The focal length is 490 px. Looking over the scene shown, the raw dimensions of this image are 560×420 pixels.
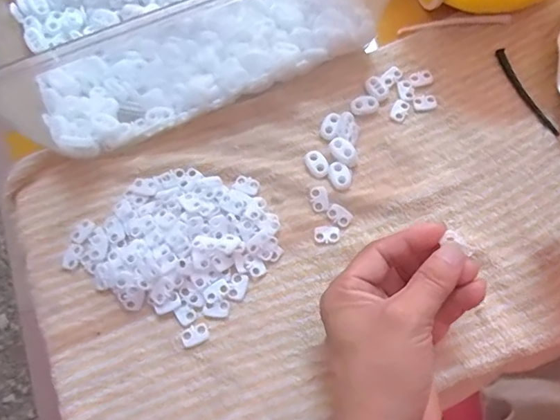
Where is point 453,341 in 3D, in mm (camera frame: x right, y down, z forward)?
(118, 90, 323)

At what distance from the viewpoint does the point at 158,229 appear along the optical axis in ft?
1.174

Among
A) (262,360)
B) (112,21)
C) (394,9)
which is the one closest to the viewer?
(262,360)

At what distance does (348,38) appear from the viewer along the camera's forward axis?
14.58 inches

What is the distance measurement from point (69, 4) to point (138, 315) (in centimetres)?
26.5

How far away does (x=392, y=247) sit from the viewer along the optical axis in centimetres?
29.2

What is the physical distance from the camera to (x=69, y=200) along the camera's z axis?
1.247 ft

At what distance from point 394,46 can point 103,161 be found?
252 mm

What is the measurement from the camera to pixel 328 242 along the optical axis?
0.349m

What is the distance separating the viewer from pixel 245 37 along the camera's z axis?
1.260 ft

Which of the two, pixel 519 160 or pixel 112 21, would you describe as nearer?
pixel 519 160

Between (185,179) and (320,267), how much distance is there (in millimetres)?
122

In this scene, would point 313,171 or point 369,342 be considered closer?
point 369,342

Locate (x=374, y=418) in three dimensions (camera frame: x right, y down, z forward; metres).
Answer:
(0.048, 0.105, 0.242)

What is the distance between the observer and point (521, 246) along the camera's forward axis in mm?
339

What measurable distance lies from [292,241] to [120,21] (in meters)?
0.230

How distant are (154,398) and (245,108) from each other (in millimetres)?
222

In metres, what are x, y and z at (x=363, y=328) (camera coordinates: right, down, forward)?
(0.046, 0.064, 0.262)

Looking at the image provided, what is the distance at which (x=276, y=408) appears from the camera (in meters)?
0.321

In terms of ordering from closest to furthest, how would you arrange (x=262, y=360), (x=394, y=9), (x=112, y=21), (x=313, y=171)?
1. (x=262, y=360)
2. (x=313, y=171)
3. (x=112, y=21)
4. (x=394, y=9)

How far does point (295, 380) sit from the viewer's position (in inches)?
12.79

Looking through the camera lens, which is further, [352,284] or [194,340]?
[194,340]

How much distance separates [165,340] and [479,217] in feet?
0.789
